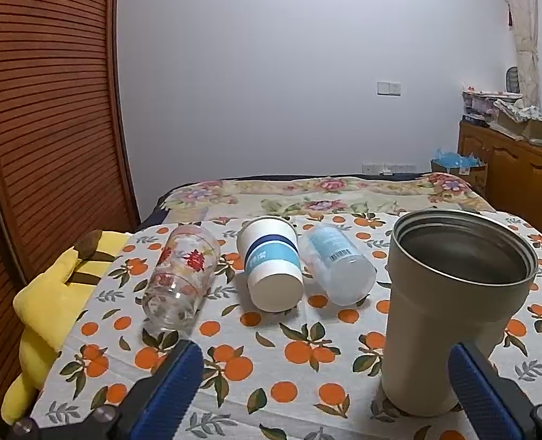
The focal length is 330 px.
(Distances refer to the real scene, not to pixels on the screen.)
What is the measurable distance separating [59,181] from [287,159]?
1.697 meters

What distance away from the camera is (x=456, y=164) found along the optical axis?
1.861 metres

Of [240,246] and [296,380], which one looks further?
[240,246]

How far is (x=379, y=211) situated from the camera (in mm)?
1204

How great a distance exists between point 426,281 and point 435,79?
244.8cm

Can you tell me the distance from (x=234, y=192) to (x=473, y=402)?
1368 mm

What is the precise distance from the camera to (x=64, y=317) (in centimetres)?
46.0

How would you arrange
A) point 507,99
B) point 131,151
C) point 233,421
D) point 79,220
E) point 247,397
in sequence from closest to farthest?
point 233,421 → point 247,397 → point 79,220 → point 507,99 → point 131,151

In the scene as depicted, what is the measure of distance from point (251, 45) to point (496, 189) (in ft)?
6.096

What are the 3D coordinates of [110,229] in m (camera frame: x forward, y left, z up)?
(1.152, 0.616, -0.022)

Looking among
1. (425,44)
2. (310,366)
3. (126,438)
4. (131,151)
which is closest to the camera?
(126,438)

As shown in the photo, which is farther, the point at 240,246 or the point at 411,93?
the point at 411,93

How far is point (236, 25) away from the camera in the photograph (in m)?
1.943

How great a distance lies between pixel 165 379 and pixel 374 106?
2365 mm

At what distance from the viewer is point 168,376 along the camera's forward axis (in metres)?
0.090

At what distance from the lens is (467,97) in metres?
2.023

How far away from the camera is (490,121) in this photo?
5.893 ft

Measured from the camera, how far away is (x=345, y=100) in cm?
215.5

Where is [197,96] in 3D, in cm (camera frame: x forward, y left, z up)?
(214.4, 52.8, 85.6)

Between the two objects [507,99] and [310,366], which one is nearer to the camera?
[310,366]

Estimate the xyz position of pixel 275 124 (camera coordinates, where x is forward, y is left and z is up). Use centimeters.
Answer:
(223.1, -1.4, 66.1)

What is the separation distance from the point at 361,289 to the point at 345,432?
15.4 cm

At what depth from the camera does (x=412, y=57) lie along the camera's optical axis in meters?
1.996
